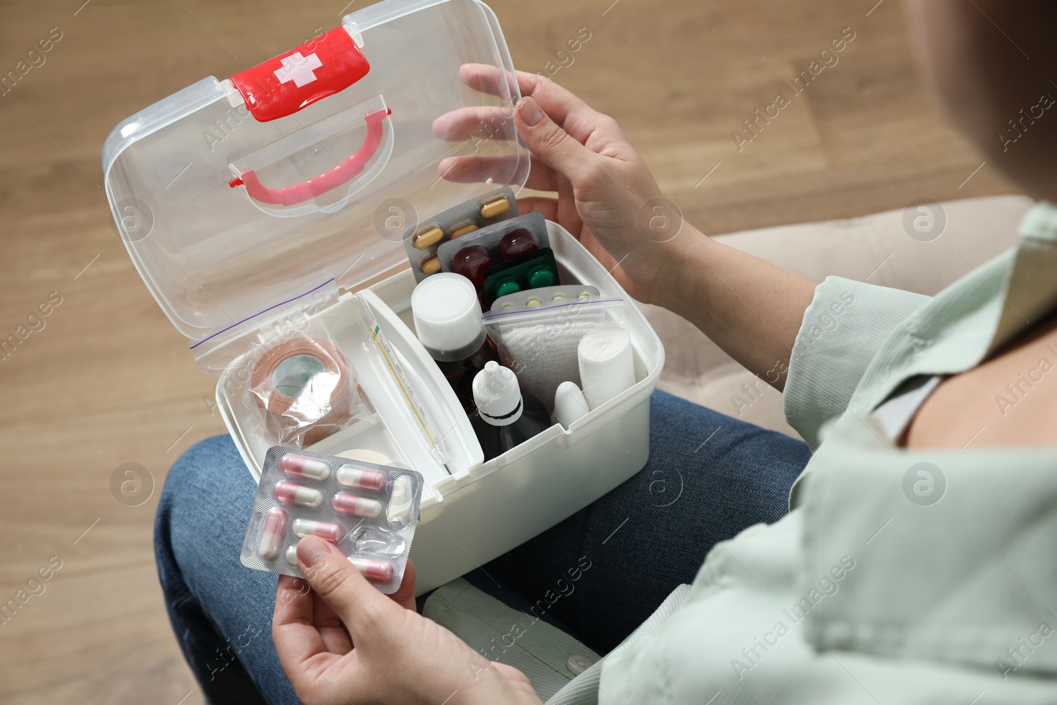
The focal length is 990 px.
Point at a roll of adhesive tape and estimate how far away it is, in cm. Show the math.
Pixel: (304, 389)
Endpoints: (289, 339), (318, 441)
Size in the image = sqrt((318 - 289)^2 + (441 - 339)^2) = 106 px
Real size ≈ 5.9 cm
Distance from the camera = focal length * real size / size in the image = 990 * 5.9 / 106 = 55.1 cm
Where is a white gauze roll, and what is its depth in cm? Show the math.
Pixel: (606, 364)
Endpoints: (596, 408), (612, 324)
Size in the image = sqrt((612 - 596)^2 + (408 - 324)^2) = 86 px
Real size ≈ 4.6 cm
Distance from the camera = focal length * real size / size in the image = 990 * 4.6 / 86 = 53.0 cm
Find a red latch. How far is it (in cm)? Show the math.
Pixel: (301, 76)
Endpoints: (244, 100), (362, 52)
Size in the image = sqrt((362 - 244)^2 + (100 - 52)^2) = 127 px
Real size ≈ 6.9 cm
Distance from the camera = focal length * real size / size in the image = 990 * 6.9 / 127 = 53.8 cm
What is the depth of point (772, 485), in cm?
58.5
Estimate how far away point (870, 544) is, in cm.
36.9
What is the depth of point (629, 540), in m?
0.584
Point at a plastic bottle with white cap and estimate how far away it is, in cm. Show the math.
Pixel: (452, 331)
Endpoints: (436, 274), (473, 412)
Size in the image = sqrt((473 - 436)^2 + (412 - 274)^2) = 143 px
Real size ≈ 7.8 cm
Distance from the camera = focal length * real size / size in the image = 990 * 7.8 / 143 = 54.0 cm
